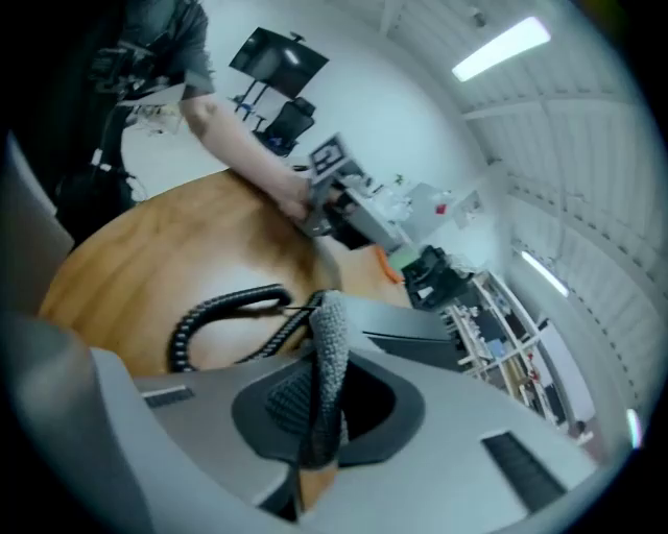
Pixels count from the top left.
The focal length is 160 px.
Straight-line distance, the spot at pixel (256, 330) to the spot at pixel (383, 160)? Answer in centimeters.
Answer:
256.9 centimeters
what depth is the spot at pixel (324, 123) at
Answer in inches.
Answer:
69.7 inches
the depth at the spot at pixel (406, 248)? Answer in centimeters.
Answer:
47.6 centimeters
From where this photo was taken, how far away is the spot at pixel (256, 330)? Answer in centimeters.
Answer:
12.3 centimeters
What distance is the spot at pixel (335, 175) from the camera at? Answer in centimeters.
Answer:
19.2 centimeters
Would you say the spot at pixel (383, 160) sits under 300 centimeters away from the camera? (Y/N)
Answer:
Y
